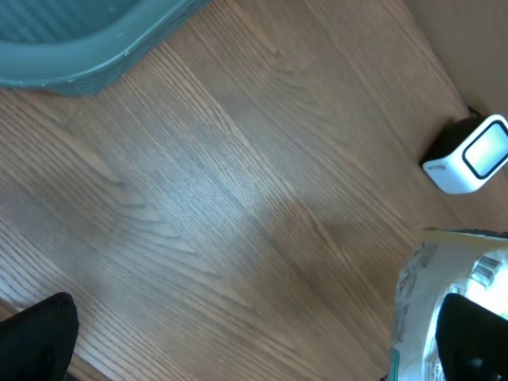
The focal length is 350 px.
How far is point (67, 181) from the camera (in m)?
0.400
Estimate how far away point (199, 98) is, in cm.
45.4
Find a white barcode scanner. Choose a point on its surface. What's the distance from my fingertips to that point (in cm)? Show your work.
Where the fingertips would meet: at (248, 313), depth ≈ 9.5 cm
White barcode scanner: at (474, 147), depth ≈ 55.0 cm
Ahead = object depth - fingertip depth = 55.0 - 9.5 = 45.5 cm
Right of the fingertips ≈ 36.1 cm
Down from the fingertips ≈ -10.5 cm
Straight-line distance = √(ahead² + right² + down²) = √(45.5² + 36.1² + (-10.5)²) = 59.0 cm
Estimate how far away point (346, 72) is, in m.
0.539
